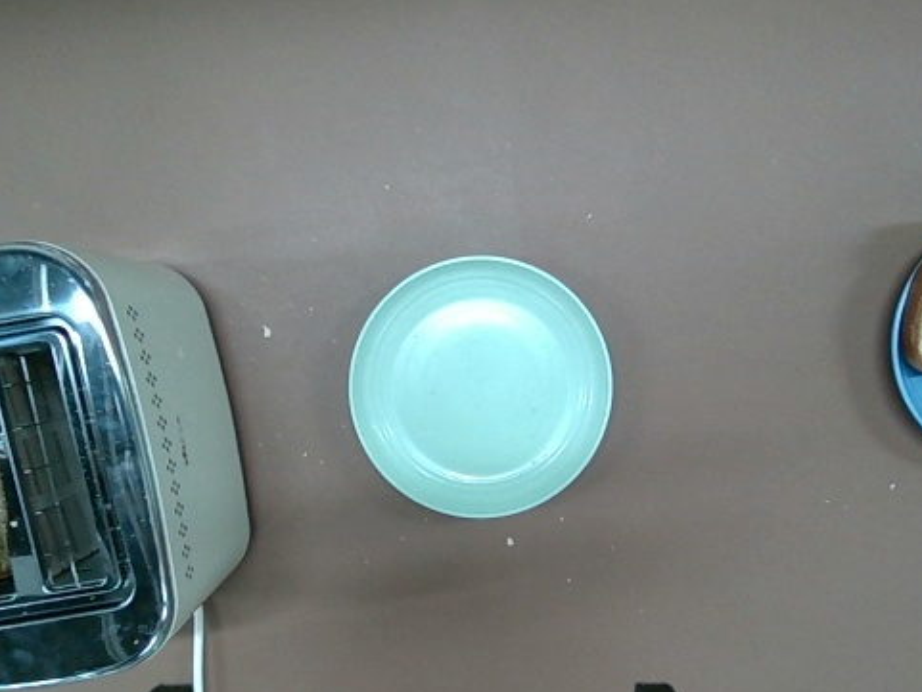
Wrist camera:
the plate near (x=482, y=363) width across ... 200 mm
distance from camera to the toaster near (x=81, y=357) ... 398 mm
